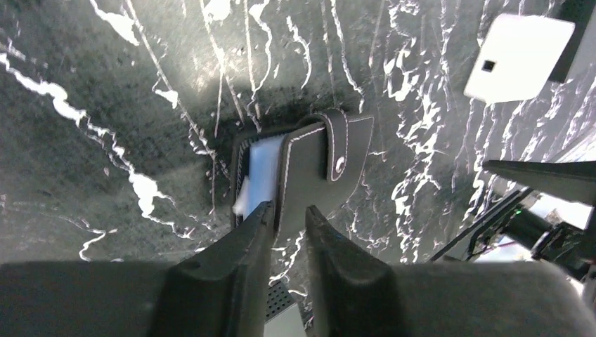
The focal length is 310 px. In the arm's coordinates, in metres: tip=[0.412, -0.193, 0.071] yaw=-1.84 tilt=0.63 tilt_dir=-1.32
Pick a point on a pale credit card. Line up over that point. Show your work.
Pale credit card: pixel (263, 165)
Going straight down, the gripper lands at: (269, 188)
Gap right in the picture ≈ 0.000 m
Gap up in the picture ≈ 0.012 m
Picture right, in the arm's axes = (cos(yaw), sin(yaw)) = (cos(-1.84), sin(-1.84)) = (-0.266, -0.964)
Picture up, in the arm's axes = (-sin(yaw), cos(yaw)) = (0.964, -0.266)
Move = gap right × picture right + gap up × picture up = 0.000 × (-0.266, -0.964) + 0.012 × (0.964, -0.266) = (0.012, -0.003) m
New position = tip + move = (0.412, -0.193) + (0.012, -0.003) = (0.424, -0.196) m
Length of the move = √(0.012² + (-0.003)²) = 0.012 m
Lined up before the move (within 0.02 m)? 0.012 < 0.02, so yes
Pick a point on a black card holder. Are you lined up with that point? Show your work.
Black card holder: pixel (316, 169)
Going straight down, the gripper lands at: (269, 188)
Gap right in the picture ≈ 0.031 m
Gap up in the picture ≈ 0.002 m
Picture right, in the arm's axes = (cos(yaw), sin(yaw)) = (cos(-1.84), sin(-1.84)) = (-0.266, -0.964)
Picture up, in the arm's axes = (-sin(yaw), cos(yaw)) = (0.964, -0.266)
Move = gap right × picture right + gap up × picture up = 0.031 × (-0.266, -0.964) + 0.002 × (0.964, -0.266) = (-0.006, -0.030) m
New position = tip + move = (0.412, -0.193) + (-0.006, -0.030) = (0.406, -0.223) m
Length of the move = √((-0.006)² + (-0.030)²) = 0.031 m
Lined up (within 0.02 m)? 0.031 ≥ 0.02, so no
